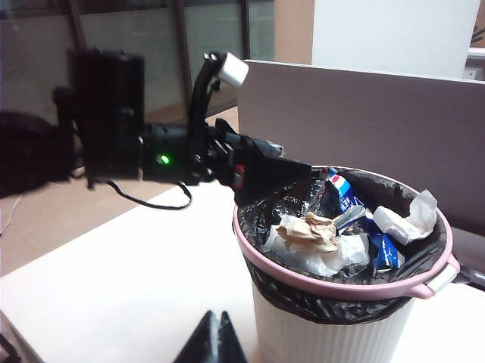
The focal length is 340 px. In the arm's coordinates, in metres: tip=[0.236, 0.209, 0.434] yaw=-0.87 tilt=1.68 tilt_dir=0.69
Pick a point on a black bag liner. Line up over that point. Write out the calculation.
Black bag liner: pixel (333, 302)
Where the gripper would land: below the image
Gap right in the image ~ 0.073 m
Gap up in the image ~ 0.169 m
Image right, in the arm's axes = (cos(yaw), sin(yaw)) = (cos(-0.87), sin(-0.87)) = (0.645, -0.764)
Image up, in the arm's axes = (-sin(yaw), cos(yaw)) = (0.764, 0.645)
Move = gap right * image right + gap up * image up = 0.073 * (0.645, -0.764) + 0.169 * (0.764, 0.645) = (0.176, 0.053) m
Target = tip + move = (0.236, 0.209) + (0.176, 0.053) = (0.412, 0.262) m
Distance to move = sqrt(0.176**2 + 0.053**2) = 0.184 m
Already lined up (within 0.02 m)? 0.184 >= 0.02, so no
